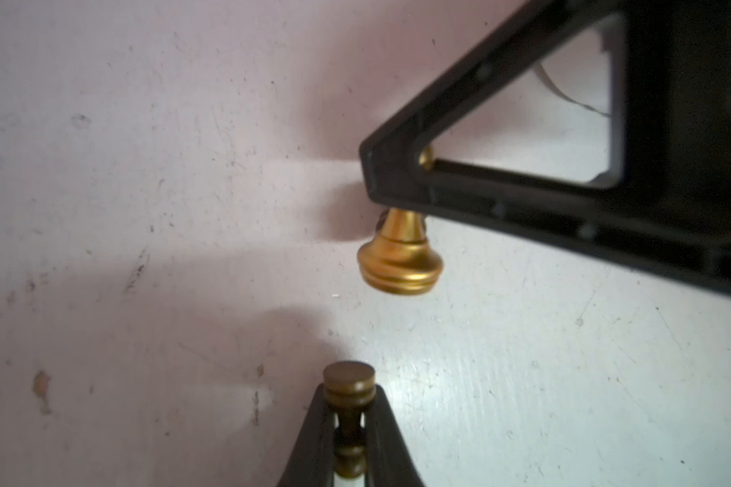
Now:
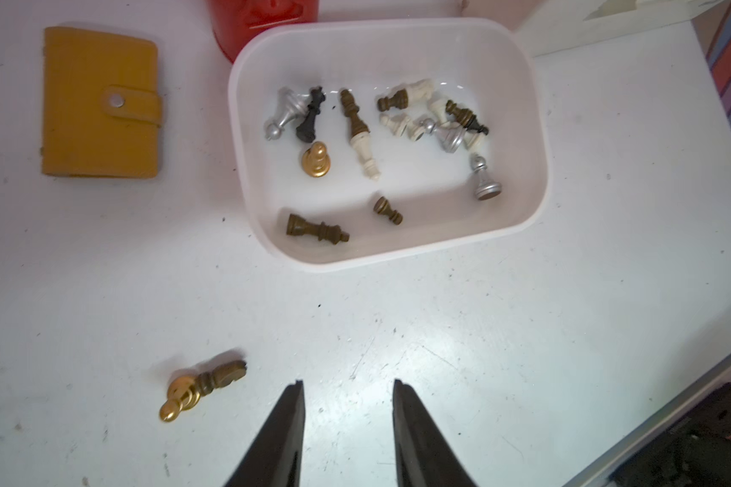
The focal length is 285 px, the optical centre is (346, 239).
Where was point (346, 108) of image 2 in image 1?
out of view
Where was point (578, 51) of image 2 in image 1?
out of view
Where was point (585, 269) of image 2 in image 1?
out of view
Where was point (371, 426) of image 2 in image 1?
[591, 417]
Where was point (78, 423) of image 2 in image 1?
[74, 220]
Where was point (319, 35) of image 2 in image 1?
out of view
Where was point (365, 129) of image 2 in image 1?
out of view
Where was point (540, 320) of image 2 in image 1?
out of view
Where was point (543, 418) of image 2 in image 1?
out of view
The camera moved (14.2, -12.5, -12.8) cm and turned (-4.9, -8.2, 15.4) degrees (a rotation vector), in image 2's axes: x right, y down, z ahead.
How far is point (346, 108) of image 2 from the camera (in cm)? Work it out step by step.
Same point in image 1: out of view, so can't triangulate
Estimated depth ≈ 26.0 cm
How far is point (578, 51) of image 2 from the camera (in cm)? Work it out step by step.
Same point in image 1: out of view, so can't triangulate
Estimated depth ≈ 32.6 cm
